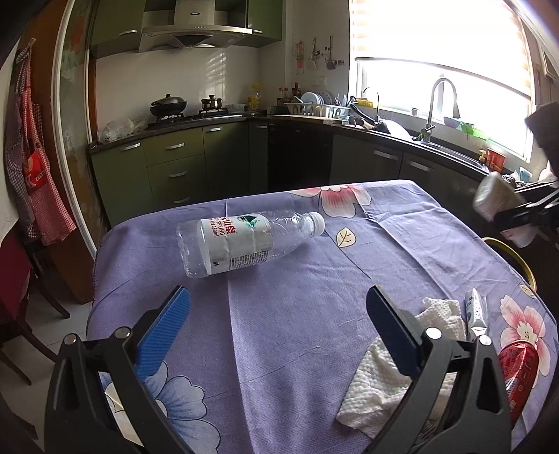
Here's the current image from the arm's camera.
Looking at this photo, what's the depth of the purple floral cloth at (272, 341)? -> Seen from the camera, the purple floral cloth at (272, 341) lies at a depth of 16.9 cm.
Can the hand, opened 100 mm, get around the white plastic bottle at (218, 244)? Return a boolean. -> True
